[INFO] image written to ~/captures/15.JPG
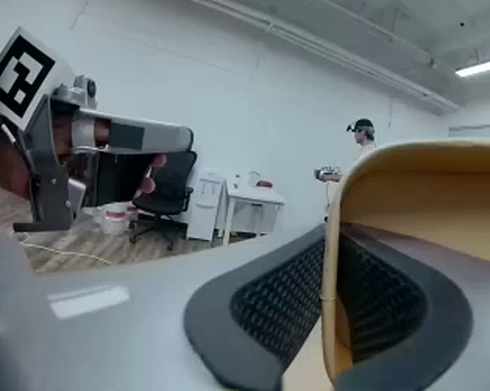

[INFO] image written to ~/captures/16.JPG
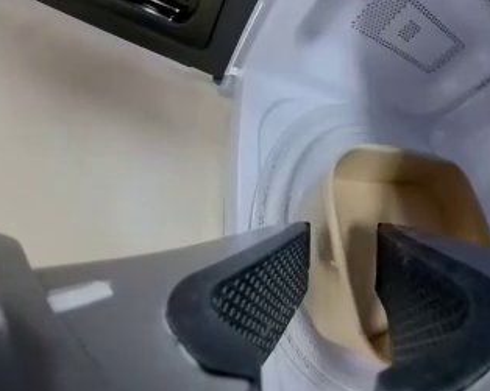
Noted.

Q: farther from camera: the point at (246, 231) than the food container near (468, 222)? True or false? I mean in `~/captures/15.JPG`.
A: true
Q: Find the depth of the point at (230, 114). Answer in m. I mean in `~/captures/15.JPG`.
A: The point at (230, 114) sits about 3.17m away.
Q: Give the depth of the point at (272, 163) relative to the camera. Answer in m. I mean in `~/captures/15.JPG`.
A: Its depth is about 3.34m.
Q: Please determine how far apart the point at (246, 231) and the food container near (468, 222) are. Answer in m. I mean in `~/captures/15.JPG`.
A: roughly 3.37m
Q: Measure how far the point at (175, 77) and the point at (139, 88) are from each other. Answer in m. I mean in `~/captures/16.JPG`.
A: I get 0.03m.
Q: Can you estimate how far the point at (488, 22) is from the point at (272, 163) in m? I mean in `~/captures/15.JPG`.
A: About 4.00m.
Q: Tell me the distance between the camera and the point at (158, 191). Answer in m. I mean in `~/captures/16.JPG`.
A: Close to 0.21m.
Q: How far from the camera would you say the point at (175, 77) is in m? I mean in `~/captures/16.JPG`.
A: Looks like 0.21m.
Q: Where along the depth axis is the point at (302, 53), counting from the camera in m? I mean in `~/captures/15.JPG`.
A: The point at (302, 53) sits about 3.04m away.
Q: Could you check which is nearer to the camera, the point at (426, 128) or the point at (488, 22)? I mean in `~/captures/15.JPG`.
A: That would be the point at (488, 22).
